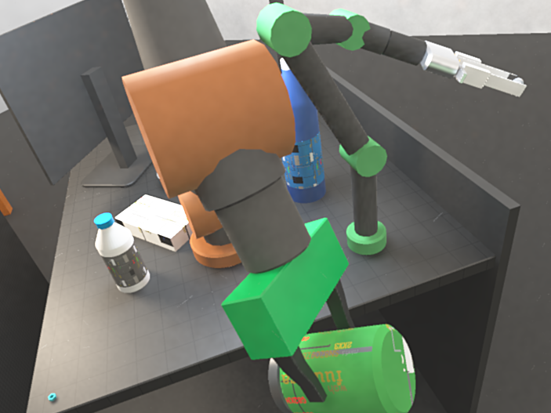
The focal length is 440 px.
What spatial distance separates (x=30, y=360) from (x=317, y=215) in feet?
3.671

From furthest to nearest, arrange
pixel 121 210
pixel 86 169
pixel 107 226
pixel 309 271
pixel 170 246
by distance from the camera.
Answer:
1. pixel 86 169
2. pixel 121 210
3. pixel 170 246
4. pixel 107 226
5. pixel 309 271

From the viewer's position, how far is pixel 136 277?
2.708ft

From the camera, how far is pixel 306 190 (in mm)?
958

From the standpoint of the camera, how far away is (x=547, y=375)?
122.9 centimetres

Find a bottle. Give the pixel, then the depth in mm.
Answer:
(306, 146), 897 mm

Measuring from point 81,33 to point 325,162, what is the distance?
68.4 cm

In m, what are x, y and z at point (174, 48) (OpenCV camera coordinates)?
(-0.086, -0.134, 0.373)

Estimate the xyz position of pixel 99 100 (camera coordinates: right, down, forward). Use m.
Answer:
(-0.445, -0.268, 1.111)

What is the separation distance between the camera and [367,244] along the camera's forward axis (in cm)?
79.7

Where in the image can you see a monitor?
(72, 88)

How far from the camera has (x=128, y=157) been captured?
1.228 metres

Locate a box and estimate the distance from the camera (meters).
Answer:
[157,222], 0.942 meters

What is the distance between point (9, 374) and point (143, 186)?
27.69 inches

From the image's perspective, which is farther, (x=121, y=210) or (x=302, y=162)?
(x=121, y=210)

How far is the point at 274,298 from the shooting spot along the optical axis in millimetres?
352

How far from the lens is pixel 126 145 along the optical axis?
1.220m

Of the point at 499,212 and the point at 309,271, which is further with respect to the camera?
the point at 499,212

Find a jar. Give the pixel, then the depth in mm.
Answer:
(351, 375), 385 mm

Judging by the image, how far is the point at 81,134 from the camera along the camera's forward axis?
3.573 ft

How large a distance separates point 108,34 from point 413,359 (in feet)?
4.193
